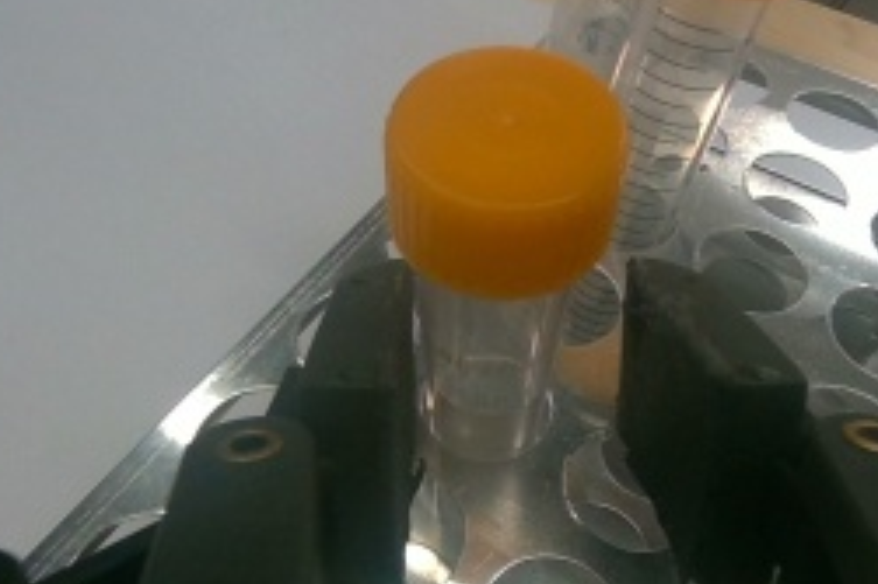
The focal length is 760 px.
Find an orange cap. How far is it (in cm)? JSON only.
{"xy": [505, 141], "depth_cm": 6.0}
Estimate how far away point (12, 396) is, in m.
0.19
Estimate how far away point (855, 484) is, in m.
0.07
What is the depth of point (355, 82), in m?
0.27
